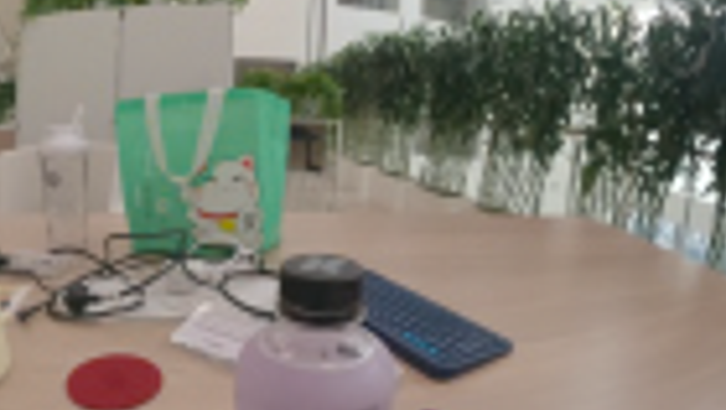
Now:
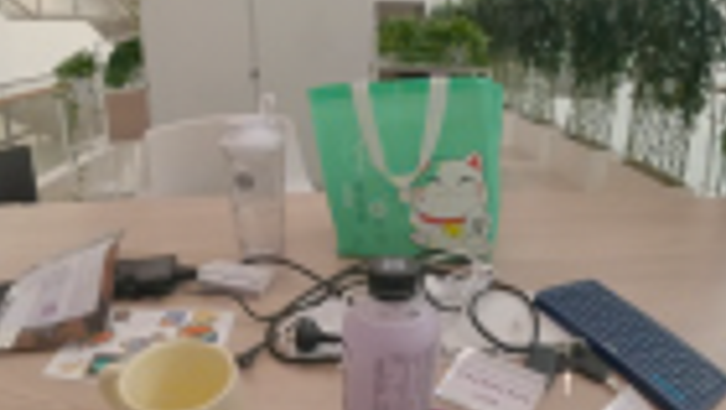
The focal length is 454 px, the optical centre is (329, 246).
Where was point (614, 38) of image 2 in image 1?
[473, 89]
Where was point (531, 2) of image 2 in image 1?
[393, 58]
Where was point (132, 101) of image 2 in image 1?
[2, 140]
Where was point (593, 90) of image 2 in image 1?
[449, 141]
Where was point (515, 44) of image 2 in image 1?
[376, 100]
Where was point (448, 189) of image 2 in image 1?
[223, 187]
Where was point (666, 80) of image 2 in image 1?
[519, 125]
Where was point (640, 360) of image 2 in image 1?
[394, 325]
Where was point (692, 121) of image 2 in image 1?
[546, 163]
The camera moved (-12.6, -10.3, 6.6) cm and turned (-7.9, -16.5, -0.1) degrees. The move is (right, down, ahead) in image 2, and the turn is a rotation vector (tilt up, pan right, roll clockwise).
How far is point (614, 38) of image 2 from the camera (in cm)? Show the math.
In image 1: (473, 89)
Lens distortion: too large to triangulate
Depth by eye ~ 258.8 cm
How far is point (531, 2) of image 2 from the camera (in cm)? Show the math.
In image 1: (393, 58)
Lens distortion: too large to triangulate
Depth by eye ~ 345.5 cm
